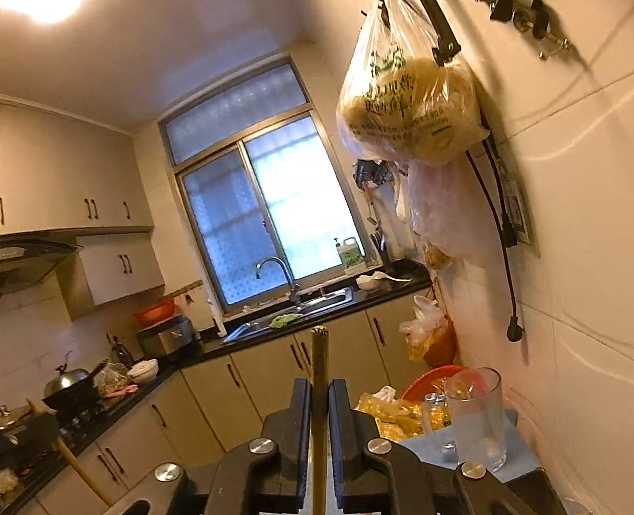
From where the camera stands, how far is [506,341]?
2.020ft

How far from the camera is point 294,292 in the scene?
182.2 cm

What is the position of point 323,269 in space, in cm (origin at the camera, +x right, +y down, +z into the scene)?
(4.6, 7.9, 208.3)

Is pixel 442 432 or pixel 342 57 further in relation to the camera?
pixel 342 57

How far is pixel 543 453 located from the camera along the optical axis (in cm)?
42.8

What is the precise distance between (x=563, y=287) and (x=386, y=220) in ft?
4.60

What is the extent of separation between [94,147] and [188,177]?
2.628 feet

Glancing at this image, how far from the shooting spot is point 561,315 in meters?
0.36

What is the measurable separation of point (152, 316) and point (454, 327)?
1.80m

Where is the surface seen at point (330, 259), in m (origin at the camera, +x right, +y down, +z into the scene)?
(0.092, 0.015, 2.074)

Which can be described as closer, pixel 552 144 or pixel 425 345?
pixel 552 144

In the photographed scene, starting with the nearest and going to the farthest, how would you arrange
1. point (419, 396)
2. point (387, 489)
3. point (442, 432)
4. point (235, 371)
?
1. point (387, 489)
2. point (442, 432)
3. point (419, 396)
4. point (235, 371)

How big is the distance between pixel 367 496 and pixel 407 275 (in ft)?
4.92

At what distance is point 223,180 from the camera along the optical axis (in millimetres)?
2150

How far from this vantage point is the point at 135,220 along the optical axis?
1.85 meters

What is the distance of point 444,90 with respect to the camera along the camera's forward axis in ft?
1.24

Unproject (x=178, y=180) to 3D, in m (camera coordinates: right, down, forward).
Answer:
(-1.048, -0.622, 2.138)

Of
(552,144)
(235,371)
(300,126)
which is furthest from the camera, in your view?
(300,126)

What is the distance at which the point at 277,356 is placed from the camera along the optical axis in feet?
4.75

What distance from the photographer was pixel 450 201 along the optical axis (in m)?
0.56

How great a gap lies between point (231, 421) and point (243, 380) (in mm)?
311

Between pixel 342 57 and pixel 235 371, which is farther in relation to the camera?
pixel 235 371

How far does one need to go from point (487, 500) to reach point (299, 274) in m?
2.07
